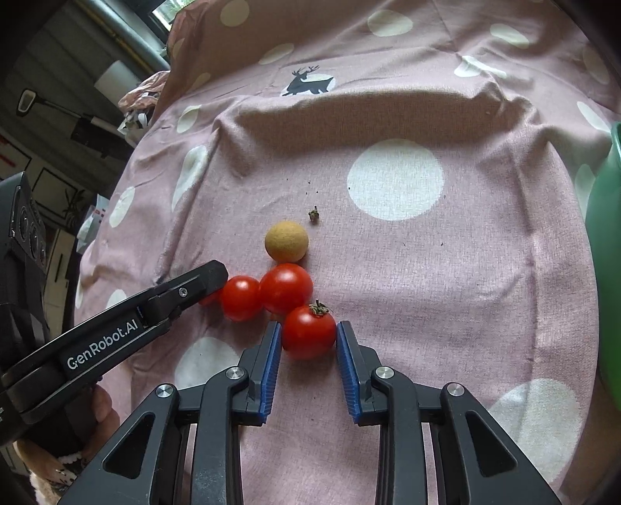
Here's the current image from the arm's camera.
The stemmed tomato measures 26 mm across.
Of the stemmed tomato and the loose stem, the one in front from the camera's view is the stemmed tomato.
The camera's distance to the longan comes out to 136 mm.
